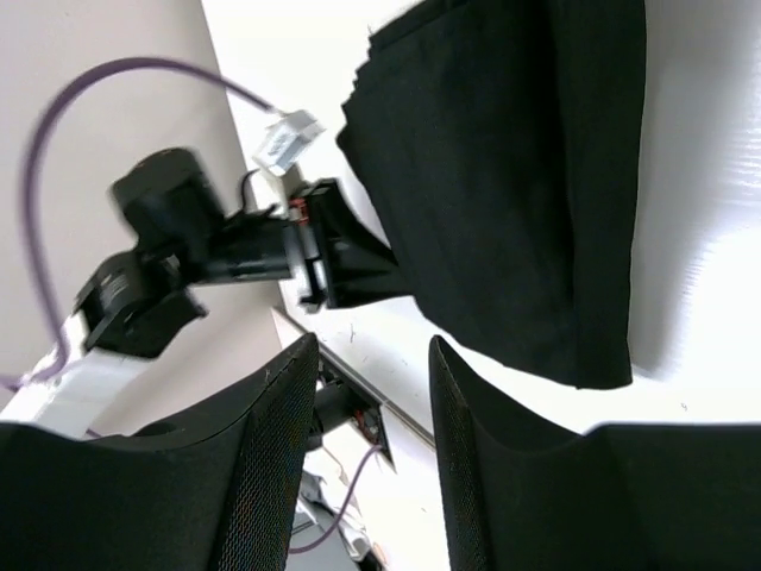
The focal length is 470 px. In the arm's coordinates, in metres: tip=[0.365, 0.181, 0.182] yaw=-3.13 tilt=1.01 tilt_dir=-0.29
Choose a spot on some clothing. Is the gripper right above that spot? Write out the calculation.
Clothing: at (500, 179)
Going straight down, the gripper lands at: (665, 214)
Error right in the image ~ -0.066 m
Error up in the image ~ 0.005 m
Image right, in the arm's axes = (cos(yaw), sin(yaw)) = (cos(-3.13), sin(-3.13)) = (-1.000, -0.012)
Image up, in the arm's axes = (-sin(yaw), cos(yaw)) = (0.012, -1.000)
Move = error right * image right + error up * image up = -0.066 * (-1.000, -0.012) + 0.005 * (0.012, -1.000) = (0.066, -0.004) m
Goal = tip + move = (0.365, 0.181) + (0.066, -0.004) = (0.431, 0.177) m
Distance to move = sqrt(0.066**2 + (-0.004)**2) = 0.066 m
Lined up (within 0.02 m)? 0.066 >= 0.02, so no
